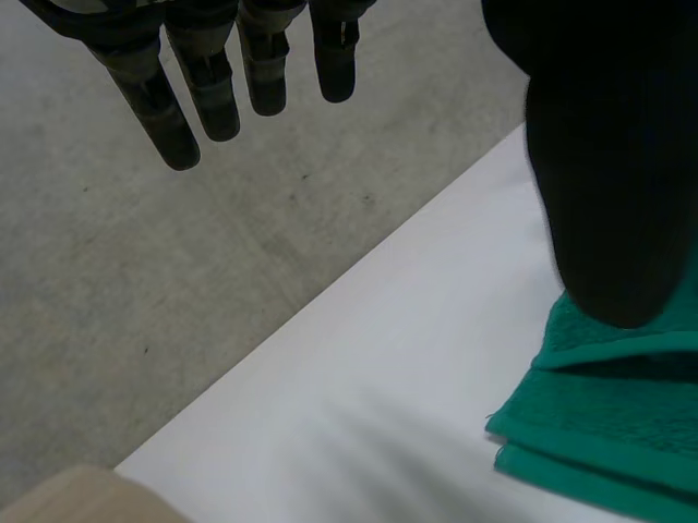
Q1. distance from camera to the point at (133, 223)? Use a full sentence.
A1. The depth of the point at (133, 223) is 58.5 cm.

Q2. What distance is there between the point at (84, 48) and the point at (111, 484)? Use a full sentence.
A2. A straight line from the point at (84, 48) to the point at (111, 484) would be 53.2 cm long.

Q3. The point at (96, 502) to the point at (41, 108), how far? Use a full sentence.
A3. The point at (41, 108) lies at a distance from the point at (96, 502) of about 47.6 cm.

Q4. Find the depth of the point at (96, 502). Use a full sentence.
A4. The distance between the camera and the point at (96, 502) comes out to 34.0 cm.

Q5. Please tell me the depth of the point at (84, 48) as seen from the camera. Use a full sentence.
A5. The point at (84, 48) is at a depth of 55.8 cm.

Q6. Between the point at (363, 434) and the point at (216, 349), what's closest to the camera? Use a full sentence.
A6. In the depth comparison of the point at (363, 434) and the point at (216, 349), the closer one is the point at (363, 434).

